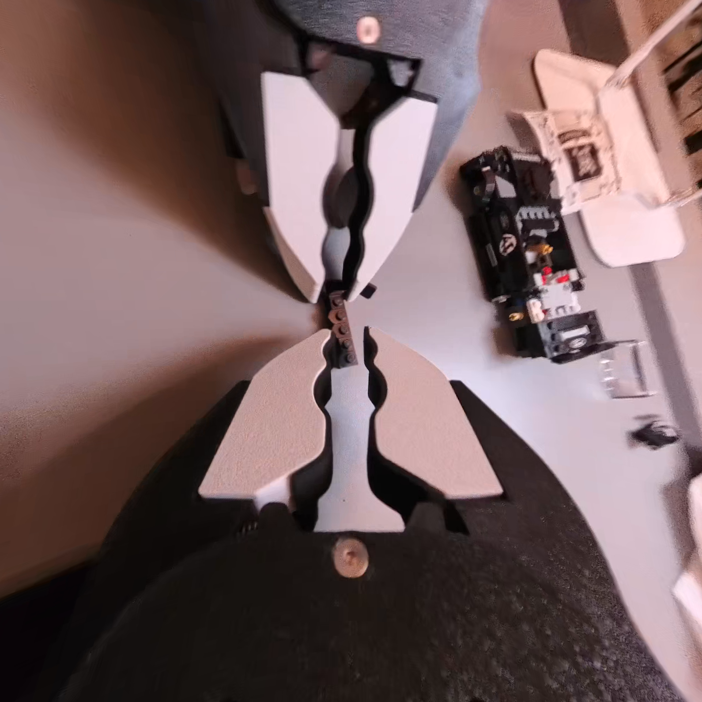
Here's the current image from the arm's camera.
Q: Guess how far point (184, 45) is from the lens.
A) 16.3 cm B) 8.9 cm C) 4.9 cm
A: A) 16.3 cm
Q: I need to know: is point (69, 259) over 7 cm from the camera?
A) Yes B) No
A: A) Yes
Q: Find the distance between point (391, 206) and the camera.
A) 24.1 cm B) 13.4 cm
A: B) 13.4 cm
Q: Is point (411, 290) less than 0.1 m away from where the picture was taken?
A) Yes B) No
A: B) No
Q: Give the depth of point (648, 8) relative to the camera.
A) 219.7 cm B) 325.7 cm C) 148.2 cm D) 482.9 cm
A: A) 219.7 cm
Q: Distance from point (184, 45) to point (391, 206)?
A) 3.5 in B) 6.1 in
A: B) 6.1 in
